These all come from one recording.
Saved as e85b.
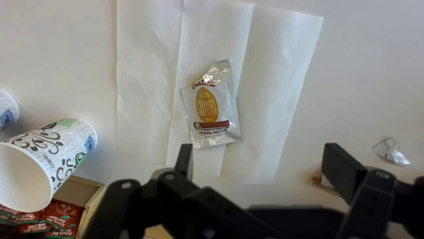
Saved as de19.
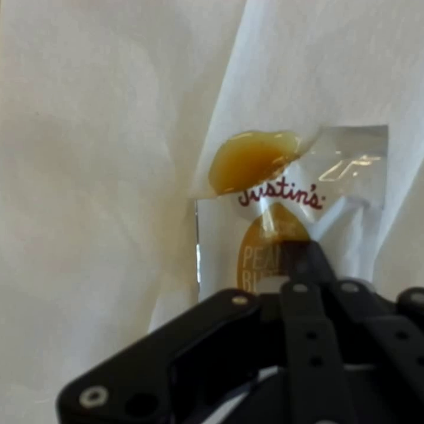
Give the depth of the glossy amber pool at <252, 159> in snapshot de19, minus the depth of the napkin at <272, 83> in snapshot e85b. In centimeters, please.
-14.4 centimeters
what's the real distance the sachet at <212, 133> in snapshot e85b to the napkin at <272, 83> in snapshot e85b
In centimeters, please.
10.0 centimeters
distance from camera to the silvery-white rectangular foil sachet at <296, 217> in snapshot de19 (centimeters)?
15.8 centimeters
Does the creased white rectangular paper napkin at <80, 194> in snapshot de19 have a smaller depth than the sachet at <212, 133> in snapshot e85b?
yes
